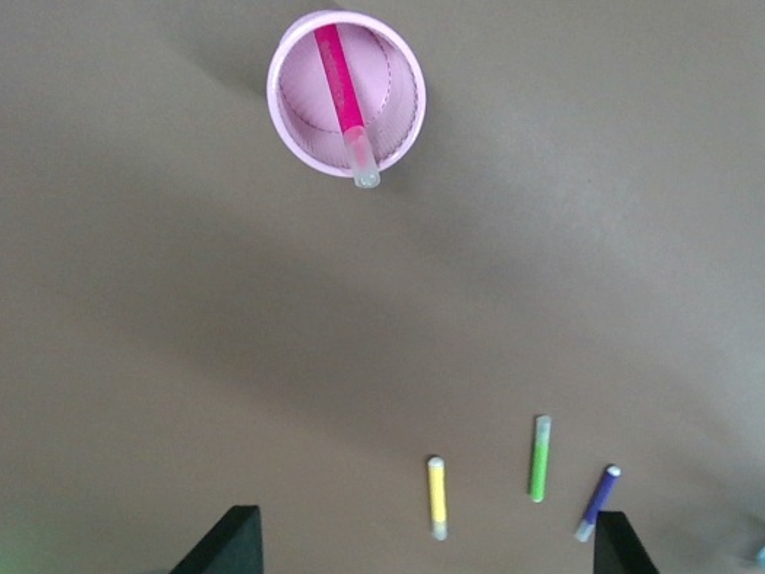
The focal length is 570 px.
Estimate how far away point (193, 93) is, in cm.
38.3
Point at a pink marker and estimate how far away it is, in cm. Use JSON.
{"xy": [338, 79], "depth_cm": 35.4}
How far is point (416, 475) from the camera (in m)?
0.635
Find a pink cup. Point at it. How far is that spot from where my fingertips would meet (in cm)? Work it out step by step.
Where the fingertips would meet: pixel (429, 544), depth ≈ 16.4 cm
Pink cup: pixel (286, 128), depth ≈ 32.7 cm
Ahead = object depth - fingertip depth = 32.7 - 16.4 = 16.3 cm
Right of the fingertips ≈ -9.3 cm
Down from the fingertips ≈ -18.0 cm
Distance = √(ahead² + right² + down²) = √(16.3² + (-9.3)² + (-18.0)²) = 26.0 cm
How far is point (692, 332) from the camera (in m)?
0.637
